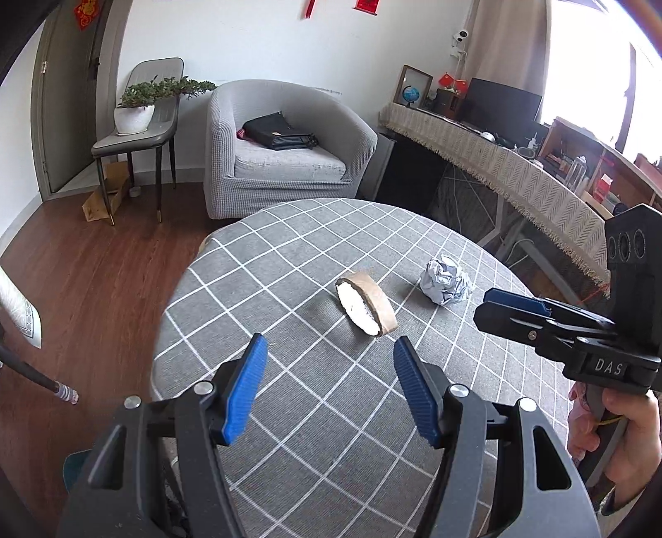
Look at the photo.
Q: What's the camera's distance to the tape roll at <366, 302>?
1. 3.0 cm
2. 18.5 cm
3. 5.5 cm
4. 10.1 cm
A: 2. 18.5 cm
Q: Work out how far the surface at <445, 340> is from the camera's viewpoint.
1. 21.5 cm
2. 33.0 cm
3. 50.8 cm
4. 14.0 cm
A: 1. 21.5 cm
Q: Distance of the surface at <516, 399> from the lens?
1. 67.1 cm
2. 17.4 cm
3. 8.8 cm
4. 34.1 cm
A: 2. 17.4 cm
Q: camera to the surface at <533, 266> distance pls
1. 192.1 cm
2. 40.9 cm
3. 88.6 cm
A: 3. 88.6 cm
Q: Check whether the surface at <512, 304> lies at a greater depth than the surface at <324, 66>.
1. Yes
2. No
A: 2. No
Q: Estimate the distance from the camera to the surface at <475, 216>.
1. 34.4 cm
2. 133.0 cm
3. 17.5 cm
4. 67.7 cm
A: 2. 133.0 cm
Q: Length of the straight line joining the surface at <445, 340> and the surface at <512, 304>?
1. 7.7 cm
2. 11.9 cm
A: 1. 7.7 cm
Q: depth from camera for the surface at <377, 166>
1. 829.2 cm
2. 262.7 cm
3. 147.9 cm
4. 466.7 cm
A: 3. 147.9 cm
